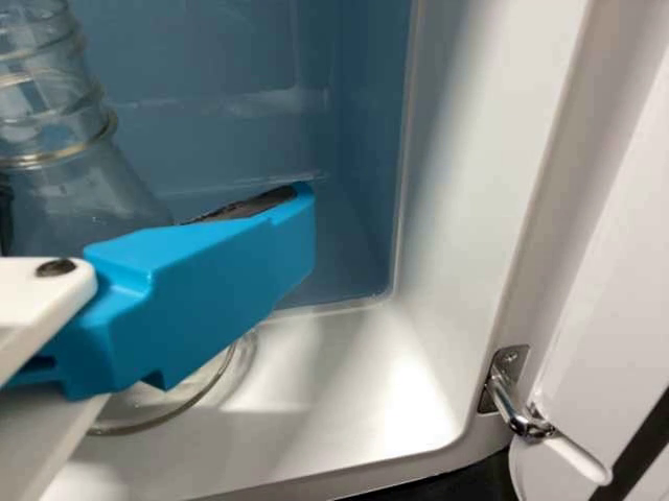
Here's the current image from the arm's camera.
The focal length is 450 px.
Distance, pixel (346, 339) to pixel (649, 210), in mm? Reply in plain English.
It comes to 140 millimeters.
Is pixel (615, 472) further away from the camera than pixel (335, 402)?
no
Give an estimate of the distance between pixel (358, 442) and pixel (369, 407). [mm] Reply in plain English.
roughly 16 millimeters
I'd like the distance from the camera to pixel (392, 389). [mm] Reply in plain English.
Its depth is about 190 millimeters.
Please tell me the depth of pixel (346, 339) as seen from the camera. [mm] Reply in plain English.
212 millimeters.
Tell me by how much pixel (358, 442) is farther from the camera than pixel (649, 210). [mm] Reply in plain English.
76 millimeters, approximately.
